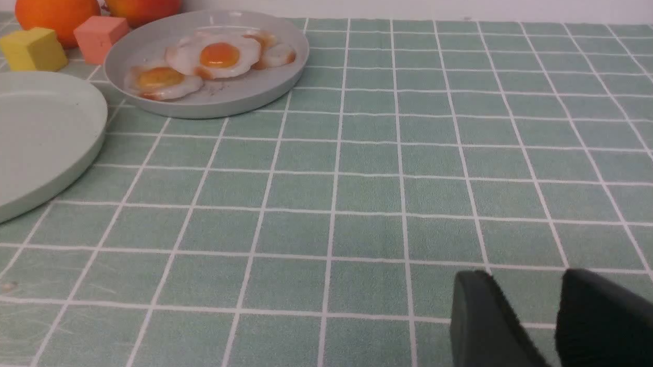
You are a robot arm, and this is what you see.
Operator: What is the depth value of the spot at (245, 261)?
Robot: 28.9 cm
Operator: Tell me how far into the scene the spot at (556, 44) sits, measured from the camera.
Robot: 49.6 cm
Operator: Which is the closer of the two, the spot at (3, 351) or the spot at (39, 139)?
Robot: The spot at (3, 351)
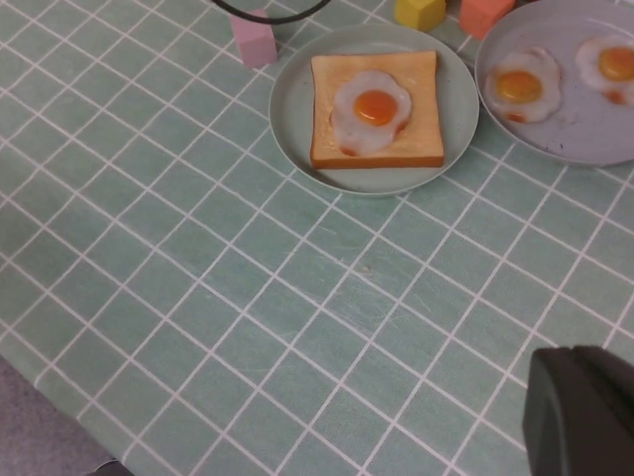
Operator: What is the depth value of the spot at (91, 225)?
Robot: 52.5 cm
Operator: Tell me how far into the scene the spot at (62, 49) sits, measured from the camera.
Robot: 62.0 cm
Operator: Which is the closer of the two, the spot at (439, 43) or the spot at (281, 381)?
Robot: The spot at (281, 381)
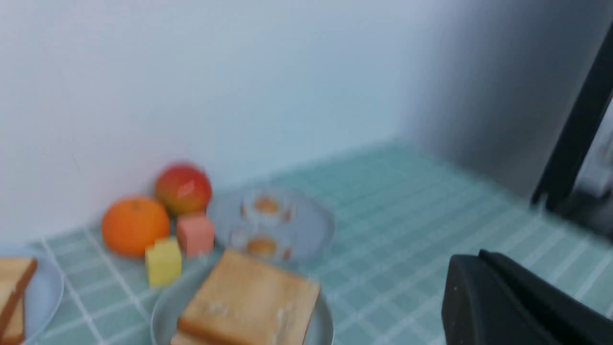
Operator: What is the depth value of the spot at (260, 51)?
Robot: 62.5 cm
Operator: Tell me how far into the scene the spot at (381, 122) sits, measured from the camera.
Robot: 91.7 cm
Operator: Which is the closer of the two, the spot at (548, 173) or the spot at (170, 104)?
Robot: The spot at (170, 104)
